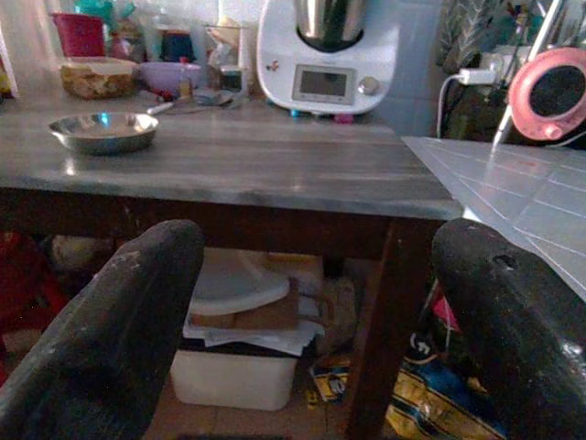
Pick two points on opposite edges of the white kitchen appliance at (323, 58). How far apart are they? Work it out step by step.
Real span ≈ 27.2 cm
Opposite edges: (256, 58), (396, 58)
Span in pixels = 396 − 256 = 140 px
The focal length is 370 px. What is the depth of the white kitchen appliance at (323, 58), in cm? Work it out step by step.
Distance from the camera = focal length × real span / span in pixels = 370 × 27.2 / 140 = 71.9 cm
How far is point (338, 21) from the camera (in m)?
0.700
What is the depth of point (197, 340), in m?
0.803
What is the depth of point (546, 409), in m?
0.061
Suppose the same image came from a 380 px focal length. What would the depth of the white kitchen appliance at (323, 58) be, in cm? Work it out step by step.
Distance from the camera = focal length × real span / span in pixels = 380 × 27.2 / 140 = 73.8 cm
